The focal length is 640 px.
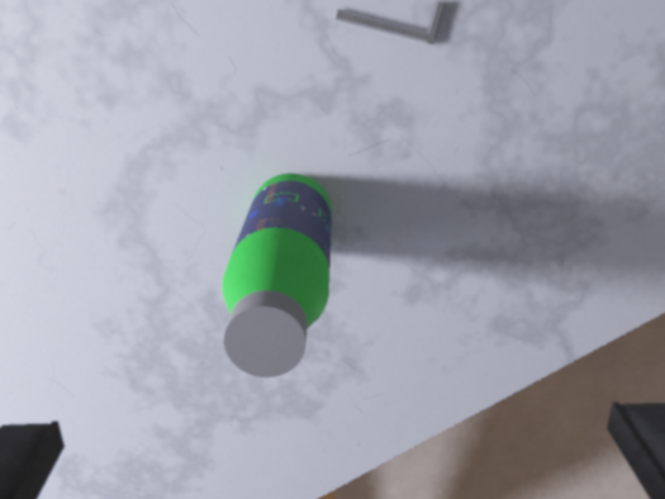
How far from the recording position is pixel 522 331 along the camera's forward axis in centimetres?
39.5

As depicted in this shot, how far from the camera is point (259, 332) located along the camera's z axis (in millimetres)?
232

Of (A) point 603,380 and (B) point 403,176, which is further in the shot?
(A) point 603,380

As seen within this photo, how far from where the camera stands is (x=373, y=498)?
2.741ft

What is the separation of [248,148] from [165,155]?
0.05 metres

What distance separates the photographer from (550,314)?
390 millimetres

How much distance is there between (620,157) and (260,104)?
0.651 ft

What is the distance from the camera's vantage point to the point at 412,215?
1.202ft

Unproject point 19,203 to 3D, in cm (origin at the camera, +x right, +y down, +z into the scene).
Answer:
(-17.8, -2.6, 36.6)

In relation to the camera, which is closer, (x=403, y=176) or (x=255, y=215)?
(x=255, y=215)

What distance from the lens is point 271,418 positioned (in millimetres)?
422

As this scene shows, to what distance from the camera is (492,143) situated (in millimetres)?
350

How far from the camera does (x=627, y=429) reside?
0.10 m

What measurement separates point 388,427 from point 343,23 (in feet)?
0.83

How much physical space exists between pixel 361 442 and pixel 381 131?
21.0 centimetres

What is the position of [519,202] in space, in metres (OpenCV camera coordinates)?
(0.106, -0.027, 0.363)

